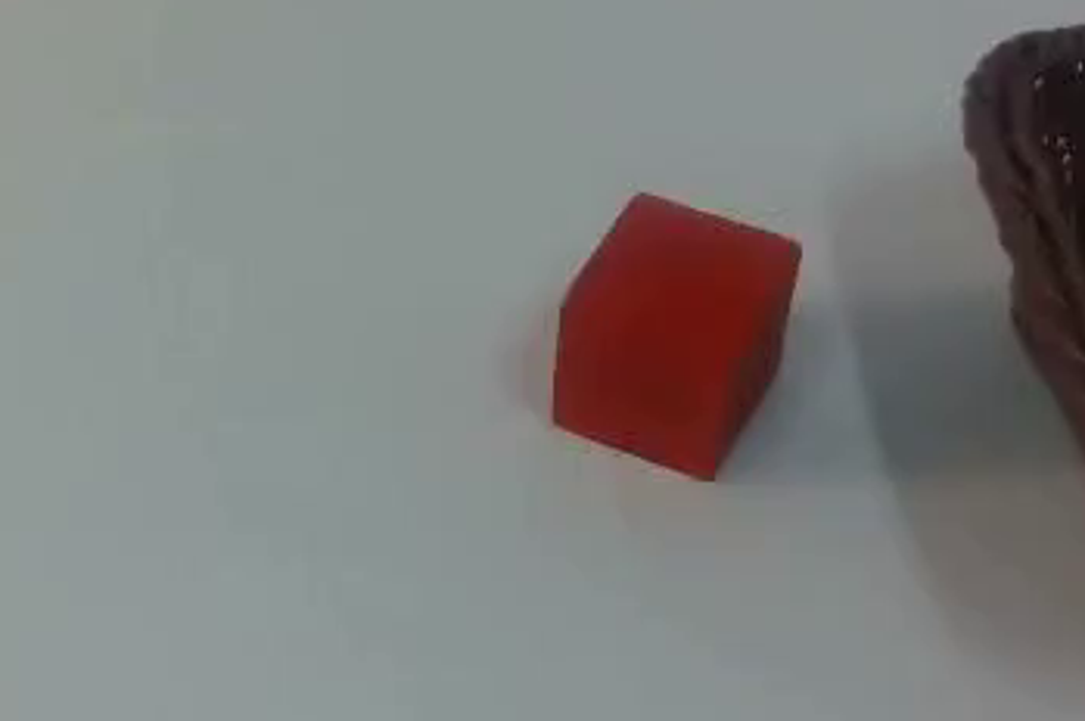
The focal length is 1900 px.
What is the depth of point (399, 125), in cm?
62.9
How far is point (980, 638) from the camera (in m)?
0.482
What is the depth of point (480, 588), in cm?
50.1
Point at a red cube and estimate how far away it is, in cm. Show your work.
Pixel: (676, 337)
Opposite edges: (631, 453), (711, 211)
Apparent size = sqrt((711 - 631)^2 + (453 - 211)^2) = 255 px
Physical size ≈ 6.9 cm
Depth = focal length * physical size / apparent size = 1900 * 6.9 / 255 = 51.4 cm
